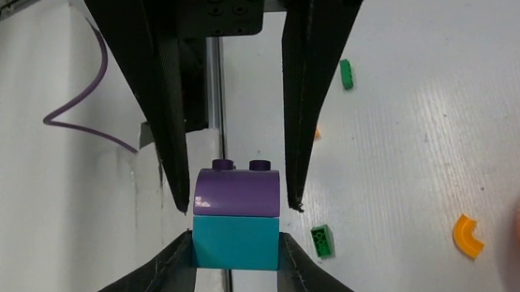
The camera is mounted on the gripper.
Query: Is the width of the teal block at <228, 242> over 4 centimetres? (yes/no)
Result: No.
Query: Does the teal block at <228, 242> need to move down or up in the image so that it reaches the purple block at <230, 192>?
Result: Up.
